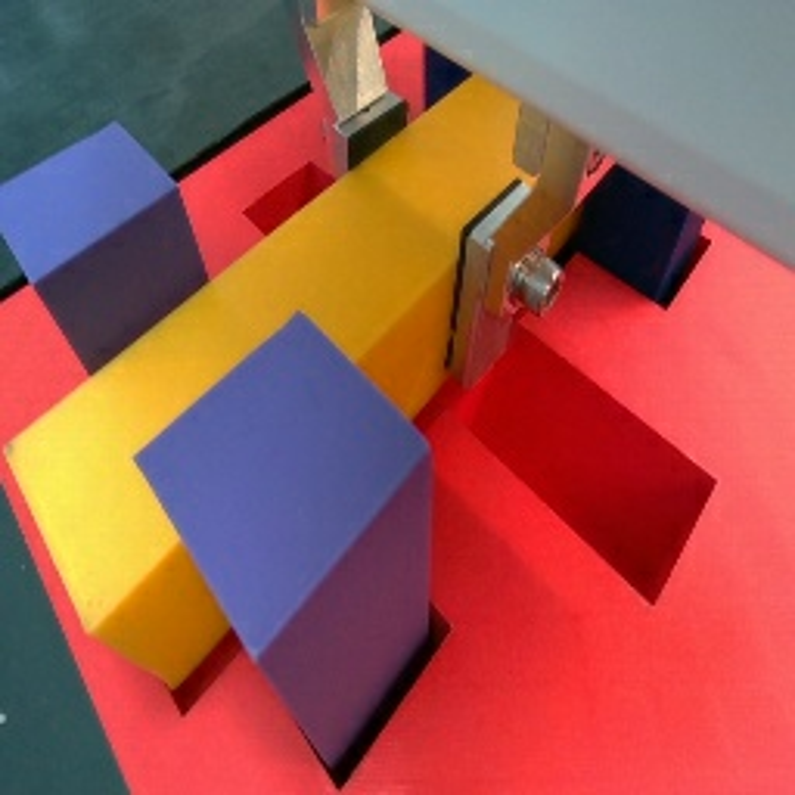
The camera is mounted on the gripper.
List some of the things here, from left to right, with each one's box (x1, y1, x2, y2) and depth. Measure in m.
1. purple rectangular block: [0, 124, 205, 373]; 0.093 m
2. red board with slots: [0, 99, 795, 795]; 0.160 m
3. purple rectangular block: [137, 314, 432, 767]; 0.062 m

